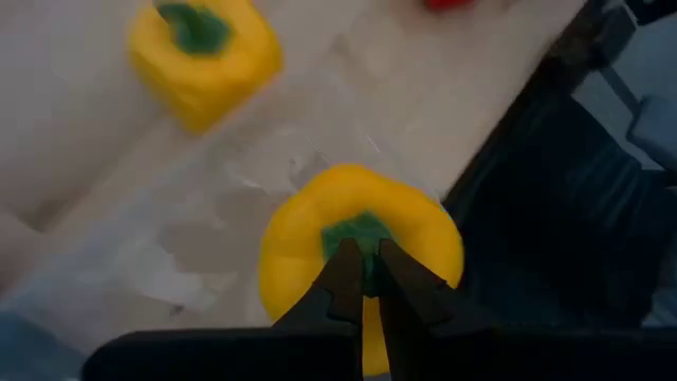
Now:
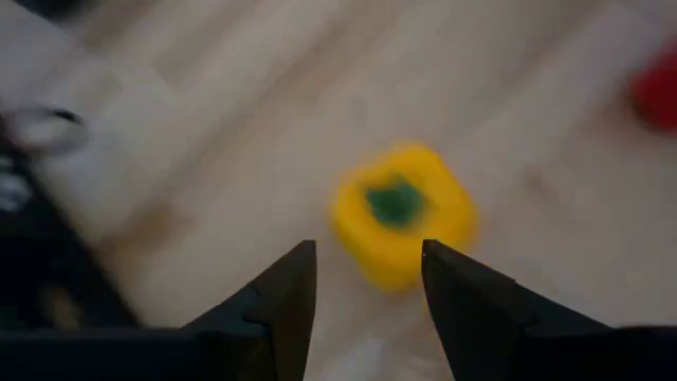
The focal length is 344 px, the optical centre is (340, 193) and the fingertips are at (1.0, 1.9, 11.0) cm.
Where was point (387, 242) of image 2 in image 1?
[190, 66]
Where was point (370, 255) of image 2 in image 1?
[169, 77]
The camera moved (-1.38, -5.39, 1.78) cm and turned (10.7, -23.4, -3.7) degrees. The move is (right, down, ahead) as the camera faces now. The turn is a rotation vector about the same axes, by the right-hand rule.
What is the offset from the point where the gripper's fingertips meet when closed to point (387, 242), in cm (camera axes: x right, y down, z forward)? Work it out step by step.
Match in image 1: (190, 66)
Lens distortion: small
With the camera's turn undone = (190, 66) rotated by (-10.7, 23.4, 3.7) degrees = (348, 139)
Parallax in y = 139 − 242 = -103 px
Pixels from centre = 139 − 193 = -54 px
Depth = (focal length × move down − pixels from centre × move ahead) ÷ parallax = (344 × (-5.39) − (-54) × 1.78) ÷ (-103) = (-1854.16 − (-96.12)) ÷ (-103) = -1758.04 ÷ (-103) = 17.1 cm
Right of the camera = (x − centre x) × depth ÷ focal length = (387 − 340) × 17.1 ÷ 344 = 2.3 cm
Down from the camera = (y − centre y) × depth ÷ focal length = (242 − 193) × 17.1 ÷ 344 = 2.4 cm
From the fingertips = (right, down, depth) − fingertips = (2.3, 2.4, 17.1) − (1.0, 1.9, 11.0) = (1.3, 0.5, 6.1) cm
Between the fingers? no
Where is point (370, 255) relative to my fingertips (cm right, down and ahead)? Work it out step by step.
Match in image 1: (169, 77)
Lens distortion: small
With the camera's turn undone = (169, 77) rotated by (-10.7, 23.4, 3.7) degrees = (330, 148)
Parallax in y = 148 − 255 = -107 px
Pixels from centre = 148 − 193 = -45 px
Depth = (focal length × move down − pixels from centre × move ahead) ÷ parallax = (344 × (-5.39) − (-45) × 1.78) ÷ (-107) = (-1854.16 − (-80.1)) ÷ (-107) = -1774.06 ÷ (-107) = 16.6 cm
Right of the camera = (x − centre x) × depth ÷ focal length = (370 − 340) × 16.6 ÷ 344 = 1.4 cm
Down from the camera = (y − centre y) × depth ÷ focal length = (255 − 193) × 16.6 ÷ 344 = 3.0 cm
From the fingertips = (right, down, depth) − fingertips = (1.4, 3.0, 16.6) − (1.0, 1.9, 11.0) = (0.4, 1.1, 5.6) cm
Between the fingers? no
